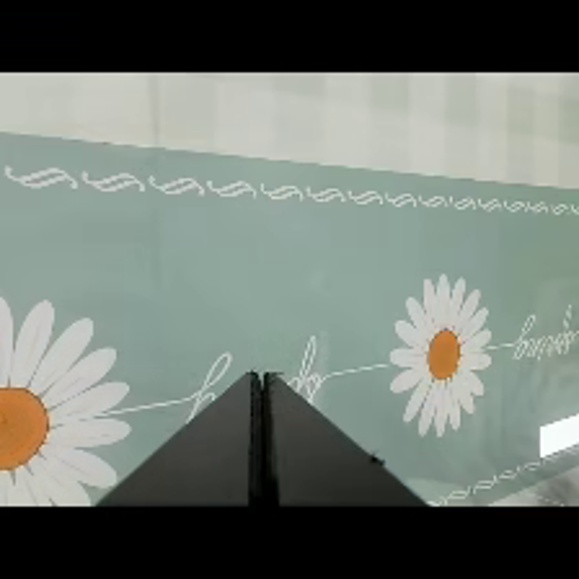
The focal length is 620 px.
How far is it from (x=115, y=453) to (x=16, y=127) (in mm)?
161

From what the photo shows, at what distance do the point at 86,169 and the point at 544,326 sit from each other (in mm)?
425

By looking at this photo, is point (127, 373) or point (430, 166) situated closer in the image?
point (127, 373)

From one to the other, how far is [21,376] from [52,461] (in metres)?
0.044

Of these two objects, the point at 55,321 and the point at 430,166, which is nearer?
the point at 55,321

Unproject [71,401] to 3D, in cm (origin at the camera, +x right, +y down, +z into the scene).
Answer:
(-9.4, 4.9, 29.5)

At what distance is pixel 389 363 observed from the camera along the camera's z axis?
429mm

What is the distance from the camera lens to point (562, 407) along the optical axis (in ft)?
1.889

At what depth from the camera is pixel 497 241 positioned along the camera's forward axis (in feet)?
1.635

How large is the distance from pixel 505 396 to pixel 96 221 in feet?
1.232

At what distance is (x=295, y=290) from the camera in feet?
1.231

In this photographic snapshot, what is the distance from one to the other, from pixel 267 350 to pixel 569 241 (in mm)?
349

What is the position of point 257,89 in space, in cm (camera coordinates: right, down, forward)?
(-0.7, -11.9, 35.0)

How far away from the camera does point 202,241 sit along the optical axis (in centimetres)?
33.5

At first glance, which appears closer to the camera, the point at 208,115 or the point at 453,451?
the point at 208,115

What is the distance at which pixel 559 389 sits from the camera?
572 mm

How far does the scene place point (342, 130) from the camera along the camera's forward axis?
390mm

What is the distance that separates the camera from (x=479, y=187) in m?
0.479

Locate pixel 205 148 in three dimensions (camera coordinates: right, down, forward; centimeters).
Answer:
(-3.4, -8.1, 33.2)

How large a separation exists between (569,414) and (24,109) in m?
0.535

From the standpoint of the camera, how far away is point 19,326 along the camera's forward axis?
279 mm
